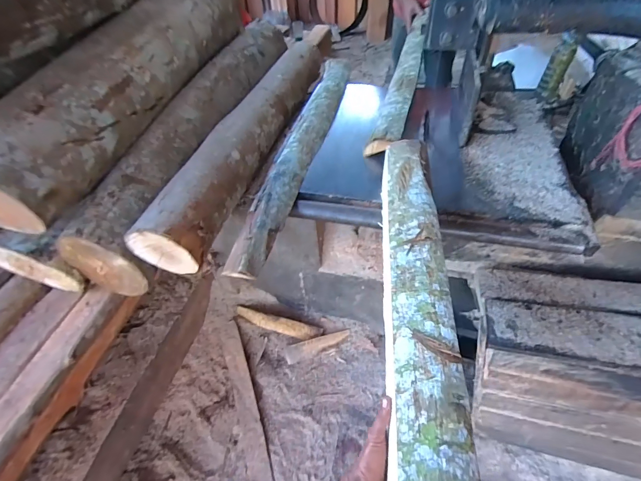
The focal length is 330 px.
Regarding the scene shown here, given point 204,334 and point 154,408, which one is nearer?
point 154,408

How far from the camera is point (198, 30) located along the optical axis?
1.067m

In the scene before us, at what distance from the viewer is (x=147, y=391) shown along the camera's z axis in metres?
1.023

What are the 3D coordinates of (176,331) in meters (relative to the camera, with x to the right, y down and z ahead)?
(-0.494, 0.314, 1.125)

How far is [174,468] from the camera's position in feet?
3.551

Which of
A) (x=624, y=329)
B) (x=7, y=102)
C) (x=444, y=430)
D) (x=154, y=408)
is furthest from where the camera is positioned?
(x=154, y=408)

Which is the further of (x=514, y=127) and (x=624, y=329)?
(x=514, y=127)

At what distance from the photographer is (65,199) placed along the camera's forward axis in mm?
715

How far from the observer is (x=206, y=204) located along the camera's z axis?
2.616 feet

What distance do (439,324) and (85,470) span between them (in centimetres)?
100.5

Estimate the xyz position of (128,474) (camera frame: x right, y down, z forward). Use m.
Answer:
(-0.599, 0.732, 1.022)

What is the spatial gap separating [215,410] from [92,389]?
416mm

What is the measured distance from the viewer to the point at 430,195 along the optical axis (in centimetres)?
64.2

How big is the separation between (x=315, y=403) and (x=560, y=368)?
806 millimetres

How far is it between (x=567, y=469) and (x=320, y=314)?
1.026 meters

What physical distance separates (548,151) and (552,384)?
0.615 meters

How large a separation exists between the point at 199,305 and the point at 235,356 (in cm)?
24.1

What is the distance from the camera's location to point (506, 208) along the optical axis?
77.1 cm

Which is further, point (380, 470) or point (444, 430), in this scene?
point (380, 470)

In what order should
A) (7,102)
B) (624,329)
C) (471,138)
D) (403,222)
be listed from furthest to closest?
(471,138) > (624,329) > (7,102) > (403,222)

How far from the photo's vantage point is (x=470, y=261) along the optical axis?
105.4 cm

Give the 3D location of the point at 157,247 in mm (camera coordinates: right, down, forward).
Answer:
(-369, 15, 738)

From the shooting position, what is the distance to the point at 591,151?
0.907 meters
